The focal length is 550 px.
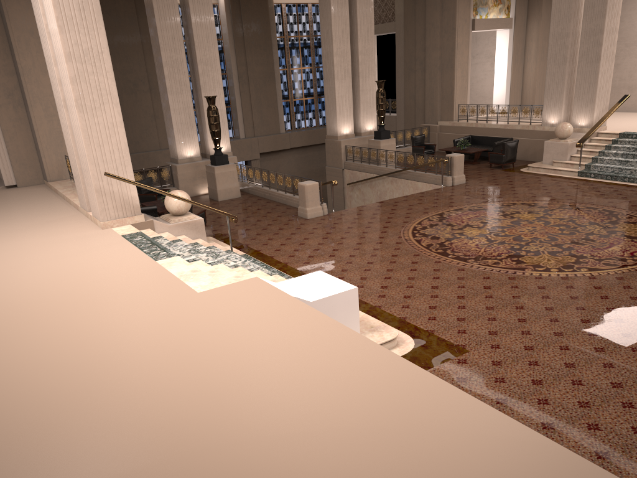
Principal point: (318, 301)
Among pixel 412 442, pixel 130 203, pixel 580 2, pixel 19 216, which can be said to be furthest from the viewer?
pixel 580 2

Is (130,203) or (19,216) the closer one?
(130,203)

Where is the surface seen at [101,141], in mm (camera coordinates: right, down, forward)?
(-3569, -2638, 9022)

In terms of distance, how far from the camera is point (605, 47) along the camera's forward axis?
15.5 m

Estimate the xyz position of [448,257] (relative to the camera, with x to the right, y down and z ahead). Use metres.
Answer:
(2.33, -0.78, 9.78)

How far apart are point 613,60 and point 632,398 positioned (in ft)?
46.3

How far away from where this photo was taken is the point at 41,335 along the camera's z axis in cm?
552

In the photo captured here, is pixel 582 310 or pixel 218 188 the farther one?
pixel 218 188

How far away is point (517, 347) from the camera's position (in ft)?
21.6

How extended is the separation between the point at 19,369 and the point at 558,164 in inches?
612

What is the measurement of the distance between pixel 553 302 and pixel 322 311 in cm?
354

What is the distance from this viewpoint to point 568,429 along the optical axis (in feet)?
16.7

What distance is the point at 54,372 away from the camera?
15.7 feet

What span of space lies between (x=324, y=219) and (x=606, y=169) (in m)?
8.14

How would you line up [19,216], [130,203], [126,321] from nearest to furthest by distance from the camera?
1. [126,321]
2. [130,203]
3. [19,216]

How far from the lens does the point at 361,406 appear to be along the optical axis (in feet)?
13.0

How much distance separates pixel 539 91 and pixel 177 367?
2304 cm

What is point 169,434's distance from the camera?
3818mm

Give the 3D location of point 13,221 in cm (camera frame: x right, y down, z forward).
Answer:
(-584, -153, 1048)

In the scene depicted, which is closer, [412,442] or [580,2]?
[412,442]

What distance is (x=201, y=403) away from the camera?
4150 millimetres

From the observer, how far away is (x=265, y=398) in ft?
13.6

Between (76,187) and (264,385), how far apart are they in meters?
8.03
